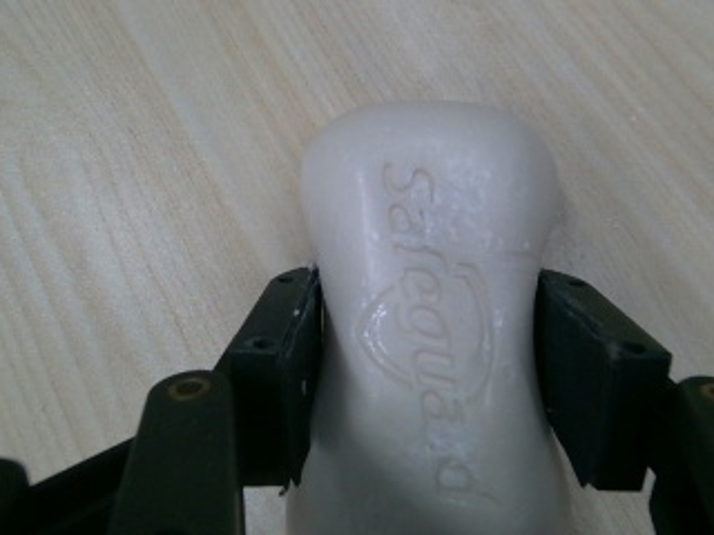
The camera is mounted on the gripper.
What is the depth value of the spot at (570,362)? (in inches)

2.9 inches

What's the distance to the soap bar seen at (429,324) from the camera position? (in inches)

2.8 inches

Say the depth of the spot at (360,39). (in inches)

4.8 inches

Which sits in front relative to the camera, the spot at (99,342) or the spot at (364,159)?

the spot at (364,159)

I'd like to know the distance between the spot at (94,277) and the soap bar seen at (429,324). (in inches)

3.4 inches

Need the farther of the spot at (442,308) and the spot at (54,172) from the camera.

the spot at (54,172)

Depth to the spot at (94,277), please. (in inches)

4.6 inches

